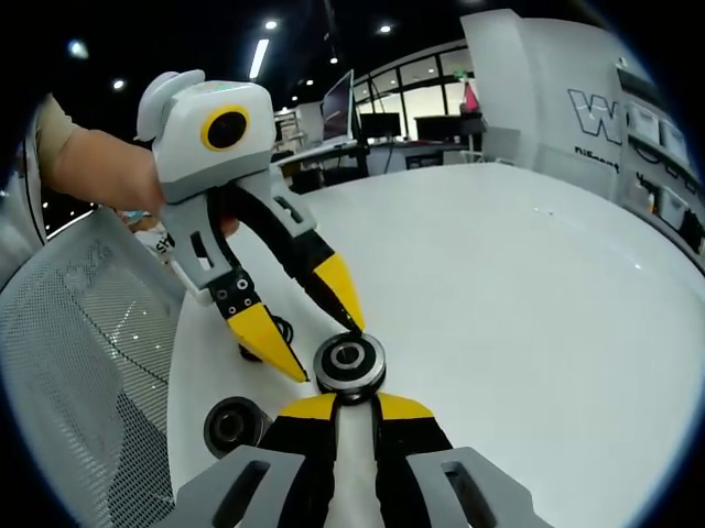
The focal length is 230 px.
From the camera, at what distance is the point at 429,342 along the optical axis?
150 mm

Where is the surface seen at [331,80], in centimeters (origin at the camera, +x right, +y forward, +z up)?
(-47.8, 332.5, 388.5)

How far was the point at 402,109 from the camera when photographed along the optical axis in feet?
10.122

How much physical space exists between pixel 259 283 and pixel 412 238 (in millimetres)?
190

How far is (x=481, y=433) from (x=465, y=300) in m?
0.111

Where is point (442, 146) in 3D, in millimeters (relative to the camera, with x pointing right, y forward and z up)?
(786, 1763, 1196)

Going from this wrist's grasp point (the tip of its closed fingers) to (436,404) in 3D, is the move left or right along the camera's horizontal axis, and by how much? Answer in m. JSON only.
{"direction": "right", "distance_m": 0.042}

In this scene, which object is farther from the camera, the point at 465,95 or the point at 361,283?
the point at 465,95

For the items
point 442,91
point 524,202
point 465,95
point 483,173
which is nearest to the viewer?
point 524,202

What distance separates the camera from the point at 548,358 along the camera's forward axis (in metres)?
0.114

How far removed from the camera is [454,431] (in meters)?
0.096

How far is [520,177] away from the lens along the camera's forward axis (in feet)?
1.890

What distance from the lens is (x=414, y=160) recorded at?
1798mm

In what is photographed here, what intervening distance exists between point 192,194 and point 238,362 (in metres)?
0.124

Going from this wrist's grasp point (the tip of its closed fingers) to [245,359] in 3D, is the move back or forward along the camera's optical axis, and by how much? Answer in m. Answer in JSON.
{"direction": "forward", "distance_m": 0.031}

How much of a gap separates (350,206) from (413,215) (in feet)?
0.424

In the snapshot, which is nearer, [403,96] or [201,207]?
[201,207]

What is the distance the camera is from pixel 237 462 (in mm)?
44

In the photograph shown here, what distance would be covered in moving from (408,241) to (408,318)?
5.09 inches

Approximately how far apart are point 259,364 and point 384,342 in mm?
92

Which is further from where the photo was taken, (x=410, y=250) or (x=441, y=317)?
(x=410, y=250)

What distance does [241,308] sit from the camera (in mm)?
105

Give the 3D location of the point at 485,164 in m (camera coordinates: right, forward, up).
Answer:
(0.554, 0.797, 0.489)

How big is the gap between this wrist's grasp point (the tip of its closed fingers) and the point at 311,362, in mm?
42

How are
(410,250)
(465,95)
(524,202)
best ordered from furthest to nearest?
(465,95), (524,202), (410,250)

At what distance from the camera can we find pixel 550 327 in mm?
134

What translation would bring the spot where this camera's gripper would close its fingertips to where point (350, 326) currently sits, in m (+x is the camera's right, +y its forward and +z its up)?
(-0.007, 0.012, 0.033)
